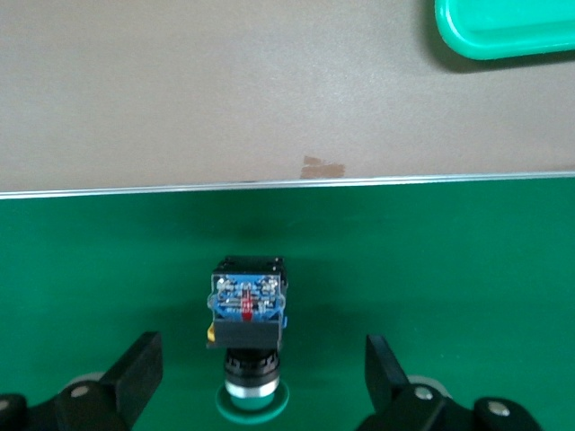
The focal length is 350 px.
How far would my fingertips travel in a straight line to get to the green-capped button at (247, 314) in mm? A rough figure will do. Number only.
29
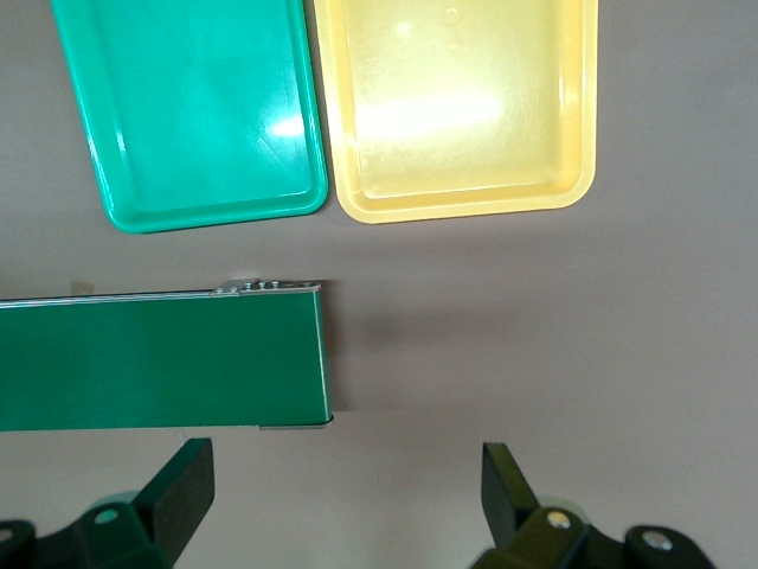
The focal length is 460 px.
How far would my fingertips travel in a straight line to get to the yellow tray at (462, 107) in mm? A rough figure will do. Number only.
411
